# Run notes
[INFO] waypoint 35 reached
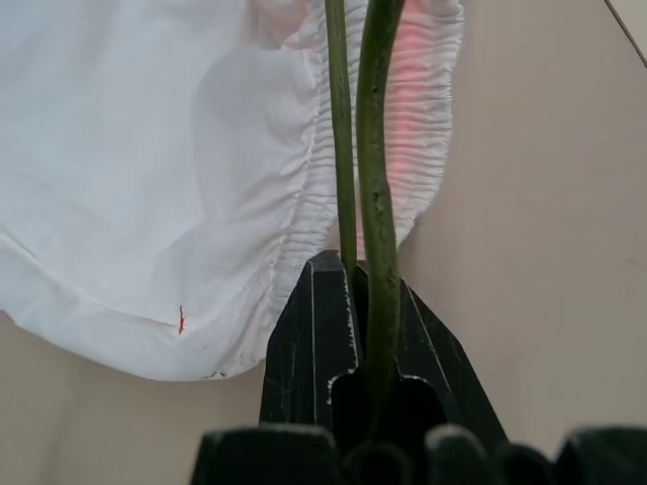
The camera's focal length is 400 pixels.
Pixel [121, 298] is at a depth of 144 mm.
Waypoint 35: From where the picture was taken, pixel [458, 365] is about 61 mm away.
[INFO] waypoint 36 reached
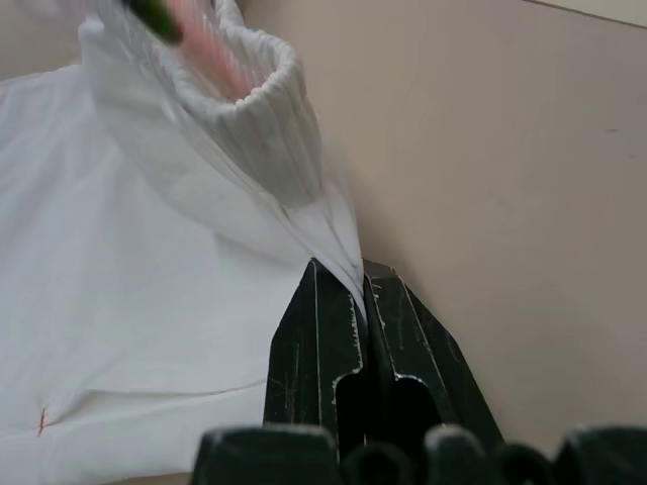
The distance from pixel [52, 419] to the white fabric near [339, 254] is 127 mm.
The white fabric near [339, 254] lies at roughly 77 mm from the camera.
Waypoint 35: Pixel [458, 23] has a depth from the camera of 108 mm.
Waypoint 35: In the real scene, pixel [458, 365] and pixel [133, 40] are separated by 202 mm, point to point.
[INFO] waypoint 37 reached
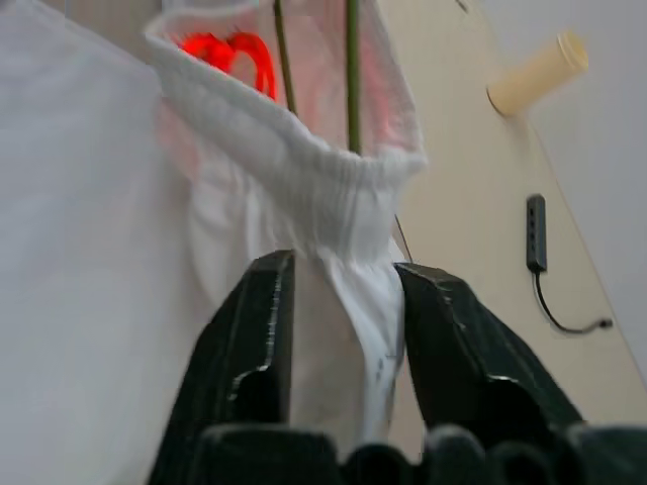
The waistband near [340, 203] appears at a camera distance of 87 mm.
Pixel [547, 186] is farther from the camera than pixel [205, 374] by 539 mm.
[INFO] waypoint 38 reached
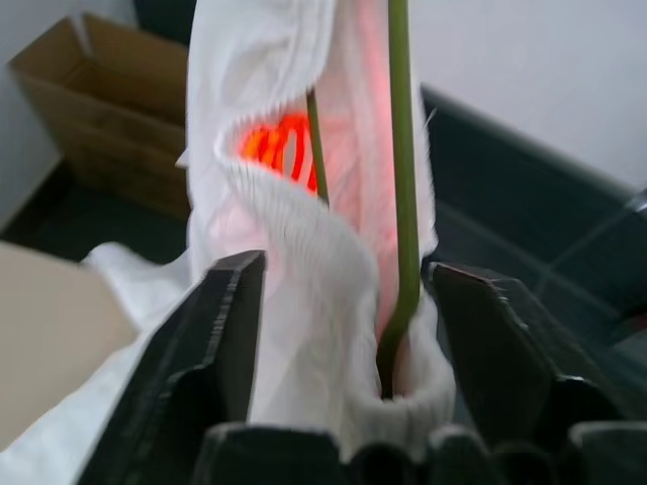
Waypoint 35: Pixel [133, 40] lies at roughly 187 mm from the camera.
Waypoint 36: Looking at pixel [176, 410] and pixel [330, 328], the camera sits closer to pixel [330, 328].
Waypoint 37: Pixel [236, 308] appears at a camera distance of 70 mm.
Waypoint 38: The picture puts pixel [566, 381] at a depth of 60 mm.
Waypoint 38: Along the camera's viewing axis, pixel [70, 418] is 251 mm out.
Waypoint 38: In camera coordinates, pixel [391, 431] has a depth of 66 mm.
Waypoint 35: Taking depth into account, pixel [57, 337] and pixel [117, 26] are 144 mm apart.
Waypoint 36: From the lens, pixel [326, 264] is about 76 mm away.
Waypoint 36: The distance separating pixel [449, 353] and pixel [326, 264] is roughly 27 mm.
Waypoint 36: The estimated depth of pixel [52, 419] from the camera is 136 mm.
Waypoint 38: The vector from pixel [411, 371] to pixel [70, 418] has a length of 264 mm.
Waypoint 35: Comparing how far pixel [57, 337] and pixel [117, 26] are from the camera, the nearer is pixel [57, 337].
